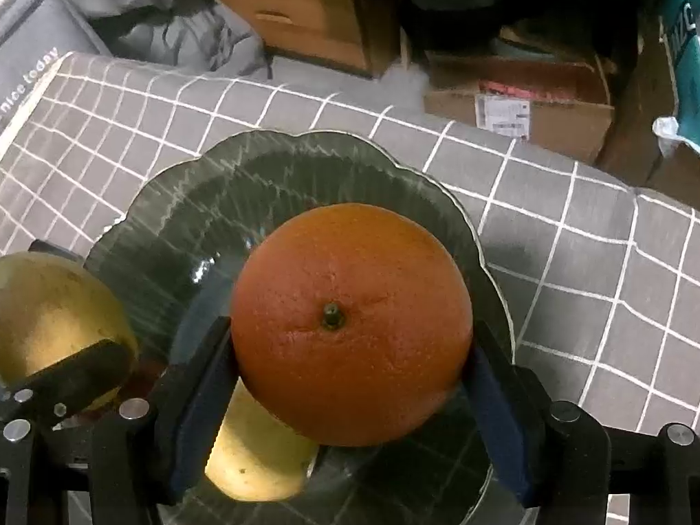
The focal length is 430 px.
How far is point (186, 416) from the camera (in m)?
0.072
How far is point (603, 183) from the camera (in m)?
0.203
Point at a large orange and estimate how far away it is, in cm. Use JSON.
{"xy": [350, 308], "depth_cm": 9.0}
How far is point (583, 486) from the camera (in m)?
0.051
